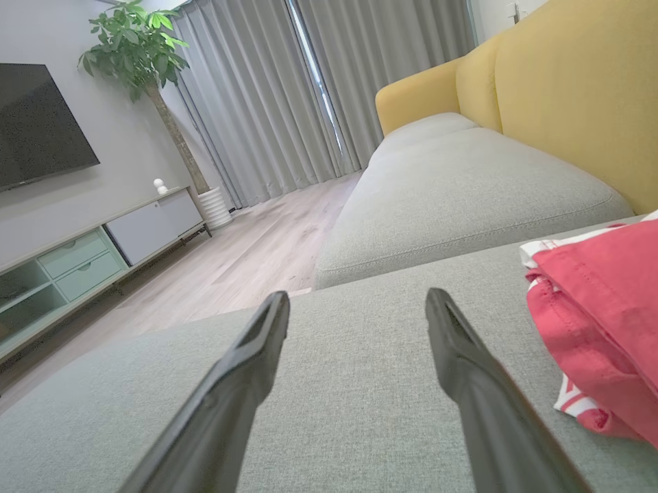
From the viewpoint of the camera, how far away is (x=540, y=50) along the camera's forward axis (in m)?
0.812

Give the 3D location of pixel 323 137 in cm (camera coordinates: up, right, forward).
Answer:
(114.9, -5.5, 367.5)

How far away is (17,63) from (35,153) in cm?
60.1

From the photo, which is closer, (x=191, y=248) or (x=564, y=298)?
(x=564, y=298)

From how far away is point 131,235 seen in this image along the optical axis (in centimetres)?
238.1

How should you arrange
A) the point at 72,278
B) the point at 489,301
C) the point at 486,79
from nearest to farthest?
1. the point at 489,301
2. the point at 486,79
3. the point at 72,278

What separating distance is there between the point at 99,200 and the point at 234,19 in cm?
218.3

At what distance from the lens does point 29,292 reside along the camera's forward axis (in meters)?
1.779

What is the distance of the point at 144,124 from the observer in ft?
10.571

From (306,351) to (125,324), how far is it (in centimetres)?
183.9

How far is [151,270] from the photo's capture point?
2812mm

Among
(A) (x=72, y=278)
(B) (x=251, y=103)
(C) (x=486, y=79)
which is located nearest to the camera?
(C) (x=486, y=79)

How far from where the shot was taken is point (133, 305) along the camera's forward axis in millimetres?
2077

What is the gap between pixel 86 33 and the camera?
2.916 metres

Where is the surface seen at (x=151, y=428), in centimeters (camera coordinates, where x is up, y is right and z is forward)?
(-16.2, -15.8, 29.5)

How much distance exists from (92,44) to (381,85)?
248.3cm

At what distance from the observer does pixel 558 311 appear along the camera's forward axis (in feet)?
0.539

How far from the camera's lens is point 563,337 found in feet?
0.494

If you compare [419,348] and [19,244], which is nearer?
[419,348]

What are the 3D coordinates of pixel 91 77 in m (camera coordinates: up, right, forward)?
(1.345, -1.883, 2.851)

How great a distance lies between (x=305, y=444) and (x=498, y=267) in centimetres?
25.4

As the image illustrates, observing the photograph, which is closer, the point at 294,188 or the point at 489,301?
the point at 489,301

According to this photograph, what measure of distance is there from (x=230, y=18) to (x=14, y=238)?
273.6cm
